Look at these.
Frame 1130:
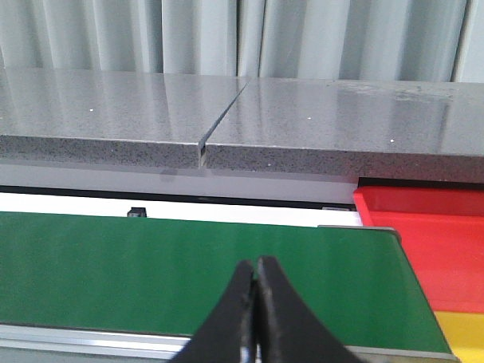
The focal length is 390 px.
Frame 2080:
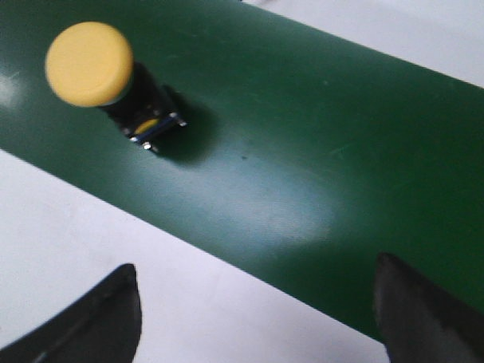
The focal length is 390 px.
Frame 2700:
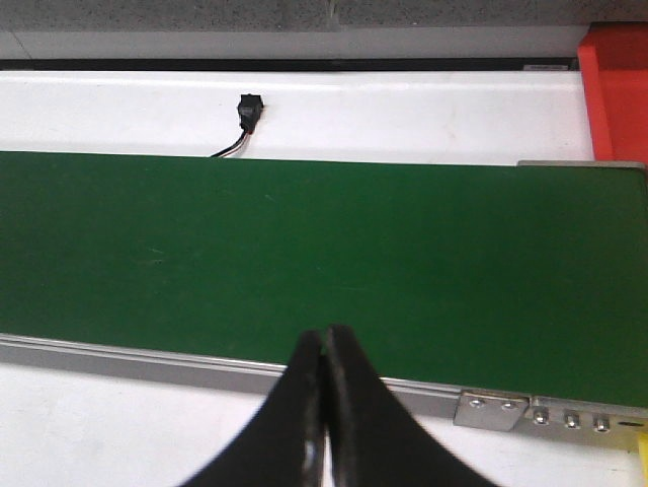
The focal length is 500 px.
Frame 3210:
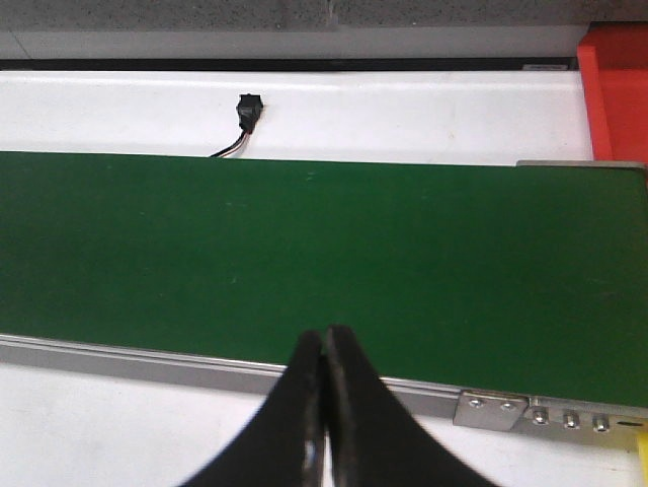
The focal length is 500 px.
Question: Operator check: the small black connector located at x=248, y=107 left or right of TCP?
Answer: left

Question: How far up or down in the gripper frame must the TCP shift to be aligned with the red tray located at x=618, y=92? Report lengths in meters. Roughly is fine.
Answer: up: 0.03 m

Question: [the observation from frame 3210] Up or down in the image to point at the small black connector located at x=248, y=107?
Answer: up

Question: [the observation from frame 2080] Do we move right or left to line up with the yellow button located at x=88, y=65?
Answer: left

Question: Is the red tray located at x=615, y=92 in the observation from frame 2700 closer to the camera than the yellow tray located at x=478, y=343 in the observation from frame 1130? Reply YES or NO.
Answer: NO

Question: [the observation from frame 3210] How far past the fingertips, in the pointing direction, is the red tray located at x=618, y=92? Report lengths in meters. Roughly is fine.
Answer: 0.36 m

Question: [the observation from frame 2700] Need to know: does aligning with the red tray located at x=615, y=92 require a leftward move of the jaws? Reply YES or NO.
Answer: NO

